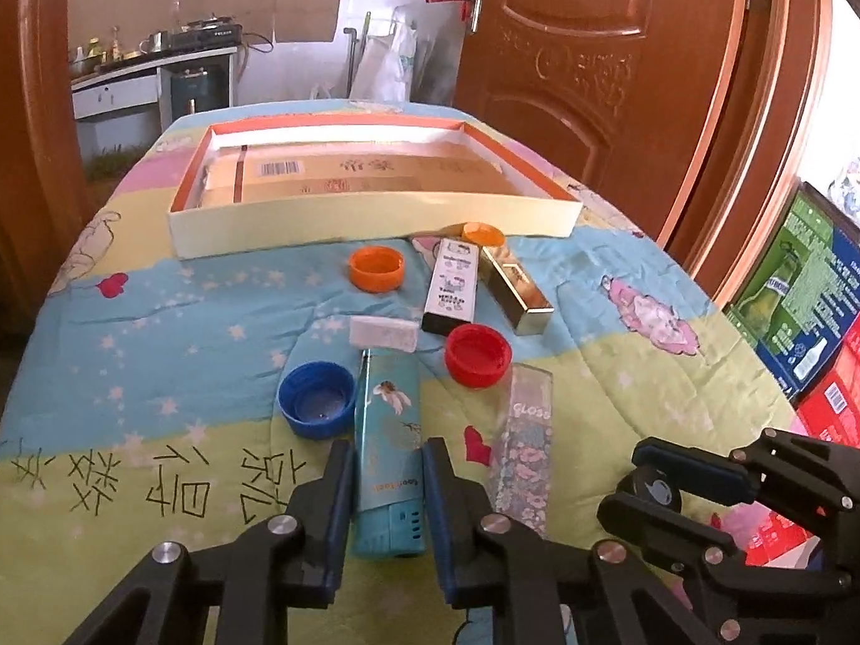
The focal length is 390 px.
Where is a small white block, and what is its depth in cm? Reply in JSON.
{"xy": [385, 334], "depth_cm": 17.1}
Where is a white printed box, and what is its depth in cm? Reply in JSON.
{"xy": [452, 287], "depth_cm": 20.0}
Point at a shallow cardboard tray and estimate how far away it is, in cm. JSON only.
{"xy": [369, 221], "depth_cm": 23.2}
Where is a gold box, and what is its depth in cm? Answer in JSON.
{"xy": [516, 289], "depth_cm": 19.6}
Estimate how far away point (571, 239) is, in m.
0.287
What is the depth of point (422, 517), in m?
0.108
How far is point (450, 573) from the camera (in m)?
0.069
